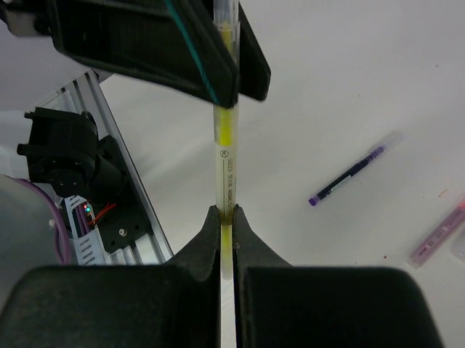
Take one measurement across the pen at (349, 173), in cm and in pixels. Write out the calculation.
Real size: about 14.6 cm
Endpoints: (310, 204), (401, 133)
Size in pixels = sqrt((401 - 310)^2 + (204 - 133)^2) = 115 px
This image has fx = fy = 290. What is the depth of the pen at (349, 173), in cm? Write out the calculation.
Depth = focal length * real size / size in pixels = 290 * 14.6 / 115 = 36.8 cm
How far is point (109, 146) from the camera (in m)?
0.47
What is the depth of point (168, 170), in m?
0.43
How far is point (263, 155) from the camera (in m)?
0.39
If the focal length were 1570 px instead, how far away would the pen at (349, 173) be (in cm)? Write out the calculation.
Depth = focal length * real size / size in pixels = 1570 * 14.6 / 115 = 199.3 cm
